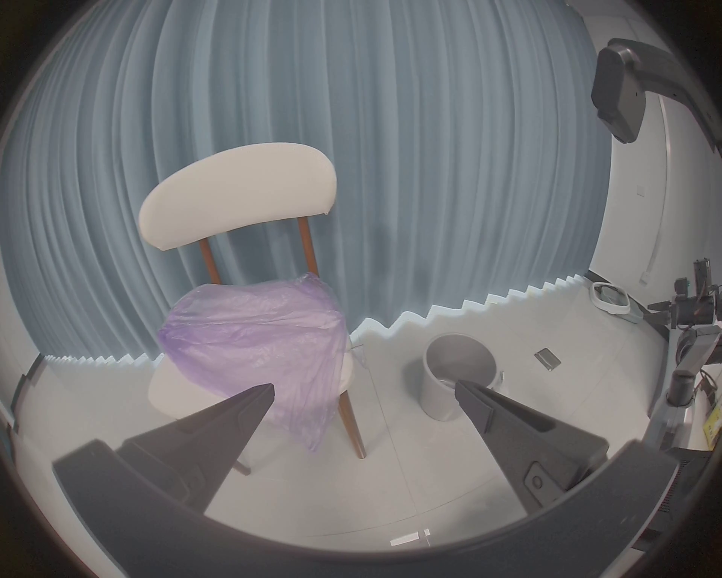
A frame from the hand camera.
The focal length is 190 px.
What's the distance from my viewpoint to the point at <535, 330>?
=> around 84.5 centimeters
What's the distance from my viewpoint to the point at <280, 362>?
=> around 27.0 centimeters
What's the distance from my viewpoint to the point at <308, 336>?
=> around 32.1 centimeters
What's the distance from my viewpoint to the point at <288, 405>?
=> around 22.0 centimeters
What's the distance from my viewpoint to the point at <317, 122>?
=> around 48.6 centimeters
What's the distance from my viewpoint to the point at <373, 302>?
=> around 93.5 centimeters
